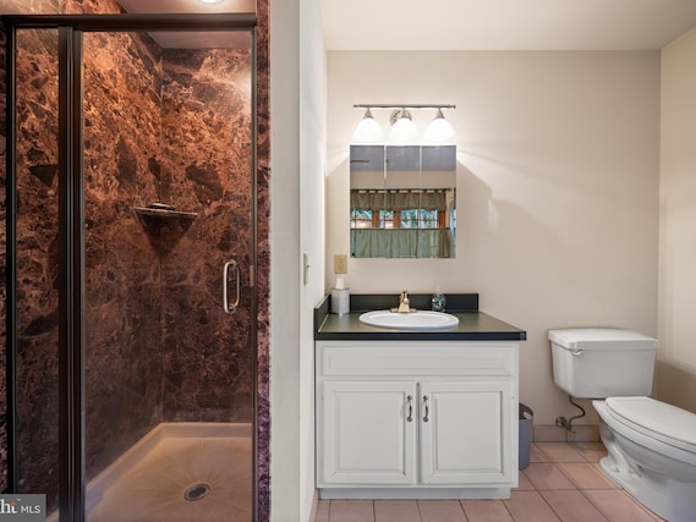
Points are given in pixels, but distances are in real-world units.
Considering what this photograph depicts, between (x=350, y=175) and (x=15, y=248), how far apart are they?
5.16 feet

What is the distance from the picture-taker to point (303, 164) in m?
1.40

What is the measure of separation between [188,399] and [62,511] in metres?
0.58

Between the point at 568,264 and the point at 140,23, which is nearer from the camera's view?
the point at 140,23

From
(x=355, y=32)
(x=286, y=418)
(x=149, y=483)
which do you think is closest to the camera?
(x=286, y=418)

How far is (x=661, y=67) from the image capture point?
88.1 inches

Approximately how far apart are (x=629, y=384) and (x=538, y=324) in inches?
20.7

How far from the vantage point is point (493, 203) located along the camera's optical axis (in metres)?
2.27

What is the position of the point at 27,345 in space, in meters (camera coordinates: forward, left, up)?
(1.46, 1.24, -0.33)

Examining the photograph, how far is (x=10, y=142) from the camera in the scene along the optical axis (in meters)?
1.43

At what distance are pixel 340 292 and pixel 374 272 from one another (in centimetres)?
30

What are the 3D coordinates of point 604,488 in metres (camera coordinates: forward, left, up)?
(1.83, -1.28, -1.13)

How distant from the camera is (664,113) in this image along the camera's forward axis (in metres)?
2.22

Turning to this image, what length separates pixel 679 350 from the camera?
2124 mm

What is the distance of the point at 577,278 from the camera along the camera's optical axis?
2.26 m

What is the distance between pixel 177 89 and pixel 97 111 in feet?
1.13

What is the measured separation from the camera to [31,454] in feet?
4.82

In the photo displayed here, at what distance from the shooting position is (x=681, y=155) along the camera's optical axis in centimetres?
212

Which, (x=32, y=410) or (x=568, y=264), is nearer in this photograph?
(x=32, y=410)

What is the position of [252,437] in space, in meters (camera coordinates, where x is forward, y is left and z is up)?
(1.40, 0.36, -0.66)

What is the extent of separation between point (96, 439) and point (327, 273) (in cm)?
135

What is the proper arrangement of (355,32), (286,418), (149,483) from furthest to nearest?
(355,32), (149,483), (286,418)
